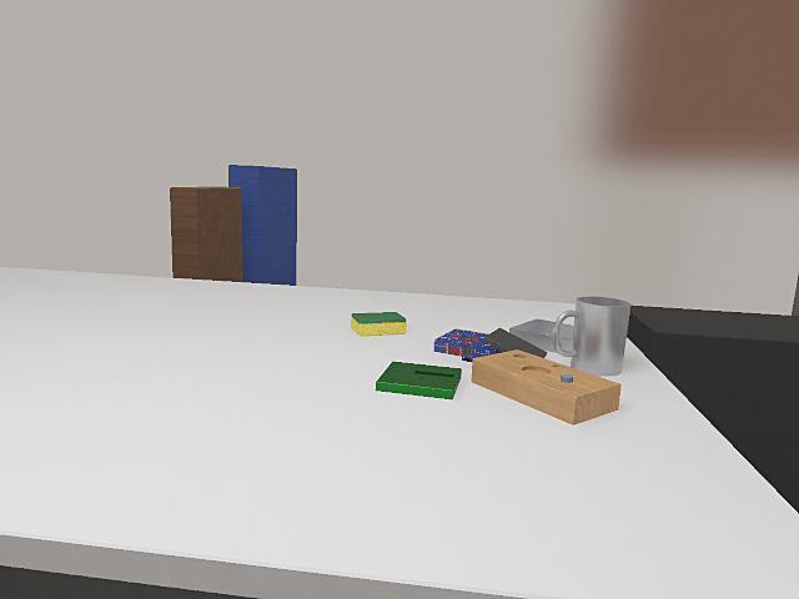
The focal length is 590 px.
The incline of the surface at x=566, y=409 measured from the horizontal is 90 degrees.
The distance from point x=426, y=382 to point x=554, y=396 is 16cm.
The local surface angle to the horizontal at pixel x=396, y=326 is 88 degrees.
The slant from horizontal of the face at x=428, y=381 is 1 degree.
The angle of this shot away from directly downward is 79 degrees.
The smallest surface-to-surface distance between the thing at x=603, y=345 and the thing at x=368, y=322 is 28cm.
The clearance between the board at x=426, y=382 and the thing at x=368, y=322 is 18cm.
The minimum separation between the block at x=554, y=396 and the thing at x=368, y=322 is 25cm.
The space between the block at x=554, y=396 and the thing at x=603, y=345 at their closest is 5cm.
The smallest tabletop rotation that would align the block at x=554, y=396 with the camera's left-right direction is 53 degrees.
